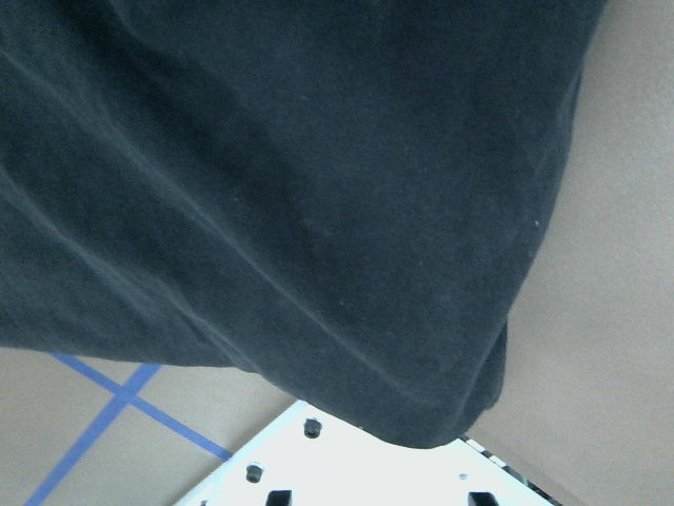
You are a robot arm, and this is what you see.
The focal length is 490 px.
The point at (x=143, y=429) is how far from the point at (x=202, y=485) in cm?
5.9

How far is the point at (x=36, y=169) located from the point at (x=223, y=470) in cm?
21.9

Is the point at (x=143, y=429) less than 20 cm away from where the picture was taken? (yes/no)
No

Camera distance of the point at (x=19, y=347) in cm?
27.5

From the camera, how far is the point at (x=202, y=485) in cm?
33.2

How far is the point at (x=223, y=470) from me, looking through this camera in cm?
32.1

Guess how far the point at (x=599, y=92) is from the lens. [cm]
18.6

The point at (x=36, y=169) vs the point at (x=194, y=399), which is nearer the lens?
point at (x=36, y=169)

